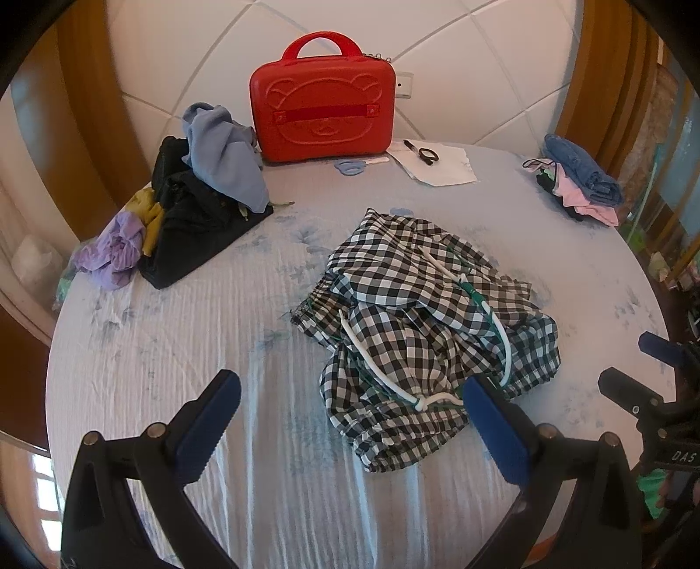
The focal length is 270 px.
Pick the nearer of the spot at (194, 130) and the spot at (306, 80).
the spot at (194, 130)
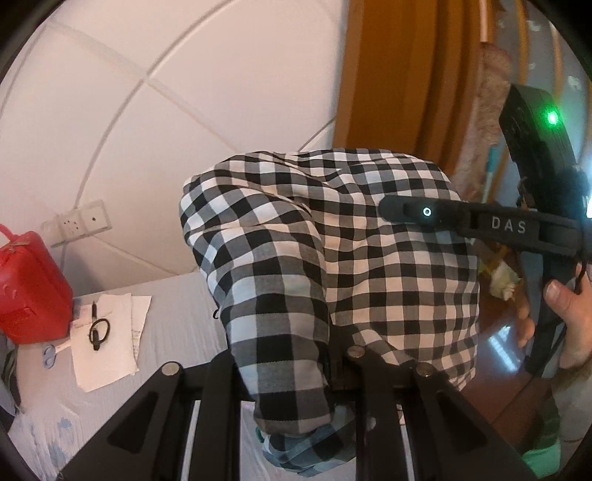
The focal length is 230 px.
Pick the nearer of the spot at (262, 209) and the spot at (145, 359).
the spot at (262, 209)
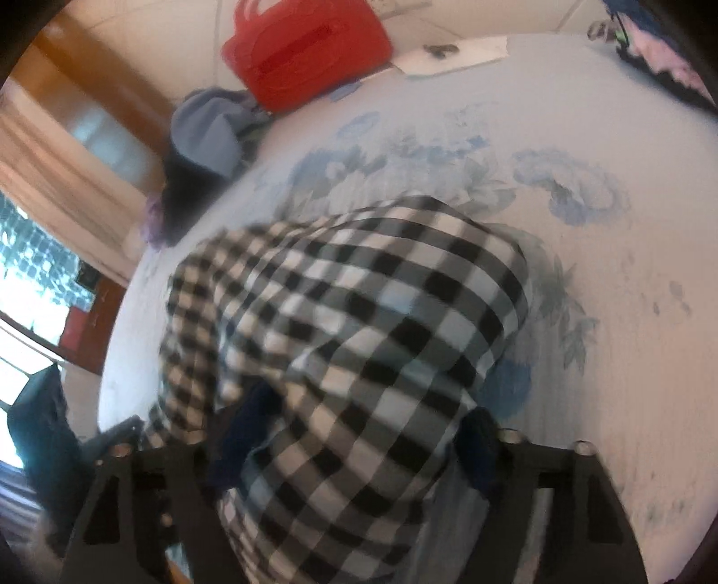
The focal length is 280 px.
Pick the nearer of the spot at (235, 213) and the spot at (491, 299).
the spot at (491, 299)
